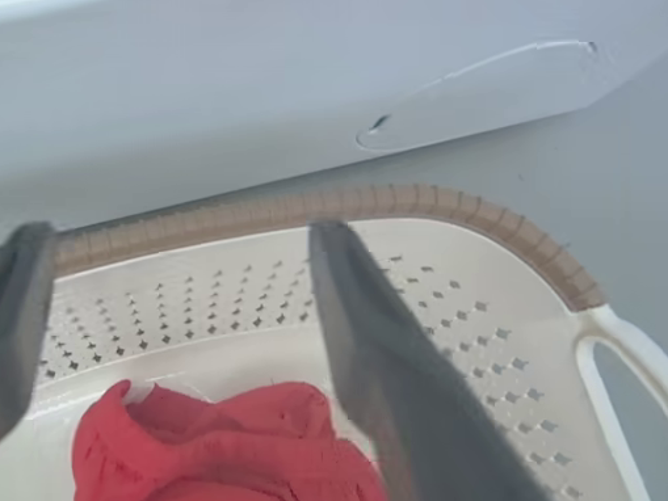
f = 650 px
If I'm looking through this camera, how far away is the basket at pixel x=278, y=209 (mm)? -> The basket at pixel x=278, y=209 sits about 238 mm away.
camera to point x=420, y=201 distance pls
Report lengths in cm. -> It's 25 cm away.
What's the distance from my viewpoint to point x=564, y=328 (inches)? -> Approximately 11 in.
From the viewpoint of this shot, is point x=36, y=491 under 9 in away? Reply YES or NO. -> NO.
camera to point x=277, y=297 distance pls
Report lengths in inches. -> Close to 12 in.
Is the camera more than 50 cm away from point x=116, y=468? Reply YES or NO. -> NO.
